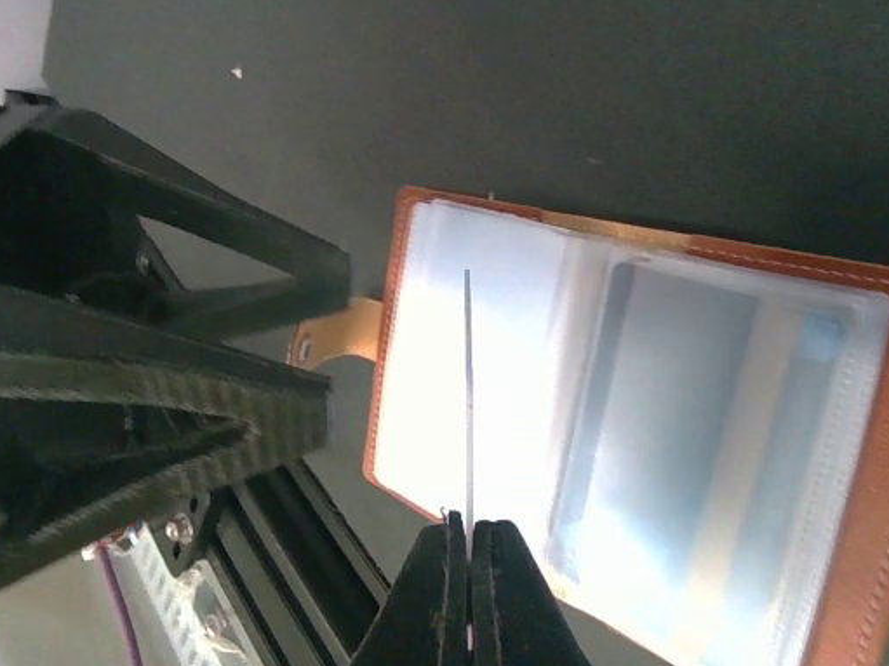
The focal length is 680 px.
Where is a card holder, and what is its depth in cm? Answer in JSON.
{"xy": [797, 317], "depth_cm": 13.9}
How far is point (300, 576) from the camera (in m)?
0.280
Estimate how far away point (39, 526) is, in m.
0.128
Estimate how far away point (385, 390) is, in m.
0.228
